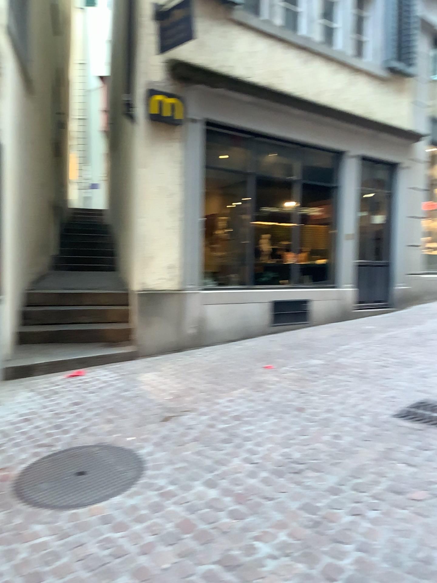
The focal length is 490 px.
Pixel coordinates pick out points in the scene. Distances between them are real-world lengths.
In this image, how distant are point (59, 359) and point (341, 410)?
2.82 metres

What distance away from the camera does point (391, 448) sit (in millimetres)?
2924

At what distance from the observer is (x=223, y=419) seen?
11.4 feet

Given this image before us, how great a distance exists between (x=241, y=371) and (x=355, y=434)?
1627mm

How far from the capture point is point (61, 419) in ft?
11.6

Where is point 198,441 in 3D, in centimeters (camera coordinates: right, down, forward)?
(-13, 101, 311)

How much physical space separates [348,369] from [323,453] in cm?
180

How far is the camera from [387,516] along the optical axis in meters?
2.20

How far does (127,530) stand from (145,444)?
896mm

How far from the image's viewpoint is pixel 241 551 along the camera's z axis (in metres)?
2.05

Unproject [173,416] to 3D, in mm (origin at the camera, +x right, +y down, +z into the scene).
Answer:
(-325, 960, 3539)

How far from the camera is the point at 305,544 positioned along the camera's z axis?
2055mm

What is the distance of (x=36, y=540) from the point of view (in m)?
2.17

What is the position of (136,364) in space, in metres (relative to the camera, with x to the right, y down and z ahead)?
(-0.82, 0.80, 4.91)

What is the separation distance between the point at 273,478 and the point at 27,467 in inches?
56.4

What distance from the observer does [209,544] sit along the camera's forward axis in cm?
210

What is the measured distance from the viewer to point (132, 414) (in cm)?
360
